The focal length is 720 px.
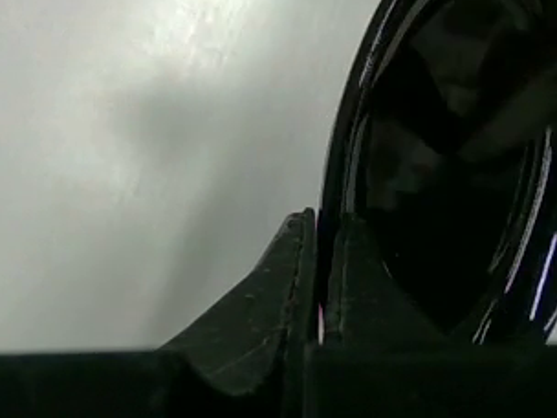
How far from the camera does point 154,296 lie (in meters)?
0.397

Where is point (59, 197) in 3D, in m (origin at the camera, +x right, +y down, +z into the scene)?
(-0.112, -0.007, 0.389)

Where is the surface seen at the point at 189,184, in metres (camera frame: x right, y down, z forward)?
(-0.048, -0.014, 0.404)

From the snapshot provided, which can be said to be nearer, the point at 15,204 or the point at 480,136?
the point at 480,136

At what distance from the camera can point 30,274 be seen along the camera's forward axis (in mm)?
384

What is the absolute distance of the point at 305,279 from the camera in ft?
0.367

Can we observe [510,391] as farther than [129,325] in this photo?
No

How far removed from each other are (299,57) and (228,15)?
4.8 cm

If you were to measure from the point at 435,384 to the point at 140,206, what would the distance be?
1.224 ft

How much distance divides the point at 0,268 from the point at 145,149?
9.3 centimetres

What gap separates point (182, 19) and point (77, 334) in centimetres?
17.8

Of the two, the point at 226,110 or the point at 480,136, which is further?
the point at 226,110

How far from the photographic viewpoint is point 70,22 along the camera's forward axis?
395 mm

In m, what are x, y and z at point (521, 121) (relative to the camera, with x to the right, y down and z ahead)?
(0.060, -0.021, 0.171)

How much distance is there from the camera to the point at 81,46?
0.395 m

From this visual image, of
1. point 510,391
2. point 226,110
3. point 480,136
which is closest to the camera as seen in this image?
point 510,391

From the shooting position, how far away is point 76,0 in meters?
0.396

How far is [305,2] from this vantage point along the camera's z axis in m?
0.425

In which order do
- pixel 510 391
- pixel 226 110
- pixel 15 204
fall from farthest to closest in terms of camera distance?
pixel 226 110, pixel 15 204, pixel 510 391

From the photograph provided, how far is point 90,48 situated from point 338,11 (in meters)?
0.145

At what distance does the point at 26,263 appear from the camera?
15.12 inches

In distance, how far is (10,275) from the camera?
1.253 feet

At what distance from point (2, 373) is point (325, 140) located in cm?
39.1
